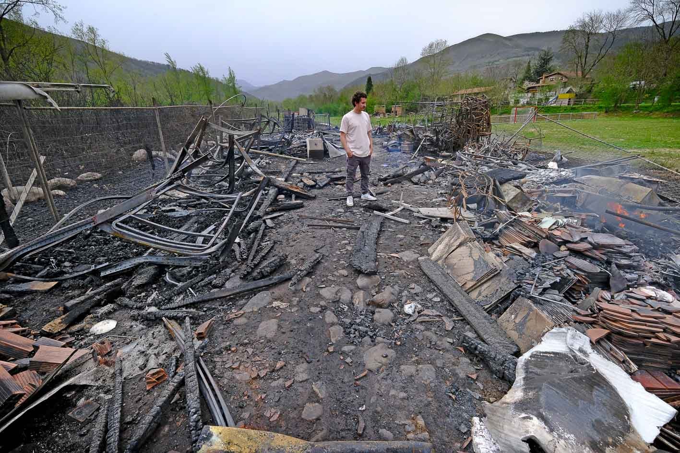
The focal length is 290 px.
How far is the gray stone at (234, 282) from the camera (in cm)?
335.4
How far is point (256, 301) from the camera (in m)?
3.047
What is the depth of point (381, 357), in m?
2.410
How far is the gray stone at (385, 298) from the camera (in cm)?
307.4
